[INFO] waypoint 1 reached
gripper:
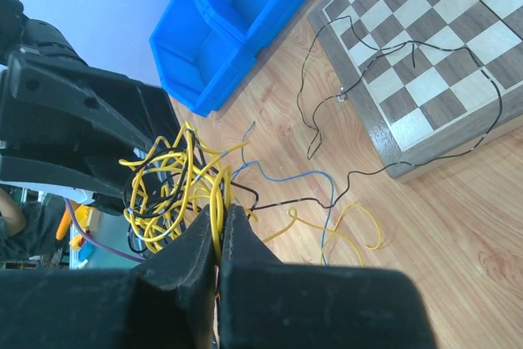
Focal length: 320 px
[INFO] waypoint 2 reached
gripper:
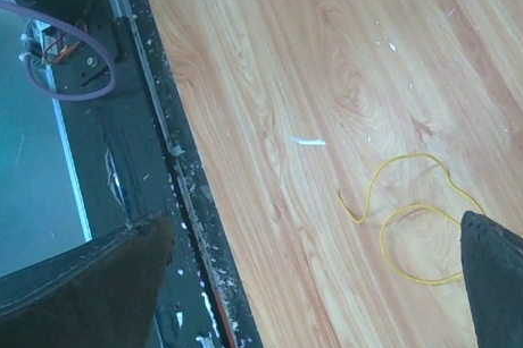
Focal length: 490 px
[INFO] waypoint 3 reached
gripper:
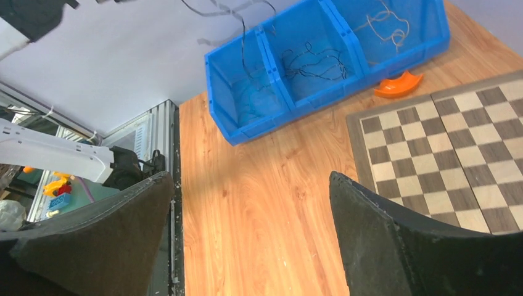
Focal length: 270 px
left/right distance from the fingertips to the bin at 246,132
2.2 centimeters to the left
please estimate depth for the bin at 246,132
56.6 centimeters
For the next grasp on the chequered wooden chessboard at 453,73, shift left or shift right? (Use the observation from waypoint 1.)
right
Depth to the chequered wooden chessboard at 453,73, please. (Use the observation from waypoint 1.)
29.3 centimeters
